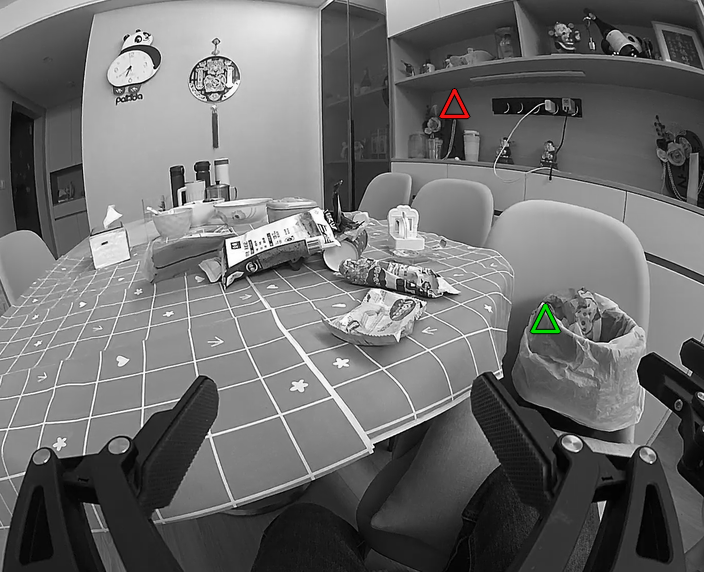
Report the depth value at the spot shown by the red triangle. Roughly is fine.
Estimated at 150 centimetres.
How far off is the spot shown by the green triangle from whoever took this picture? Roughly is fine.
Looks like 44 centimetres.
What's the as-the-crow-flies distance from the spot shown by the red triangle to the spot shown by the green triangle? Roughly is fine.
Looks like 153 centimetres.
